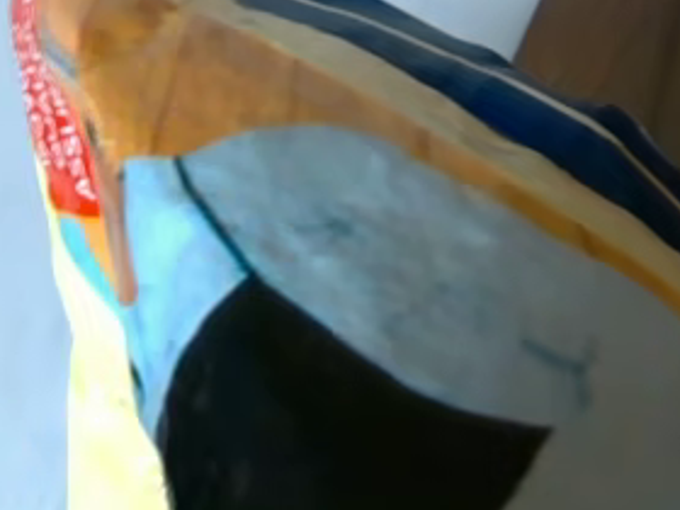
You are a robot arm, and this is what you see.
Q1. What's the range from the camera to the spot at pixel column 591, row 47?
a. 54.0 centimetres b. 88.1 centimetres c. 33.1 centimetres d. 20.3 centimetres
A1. c.

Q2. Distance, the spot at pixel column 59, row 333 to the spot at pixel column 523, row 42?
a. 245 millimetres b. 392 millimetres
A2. a.

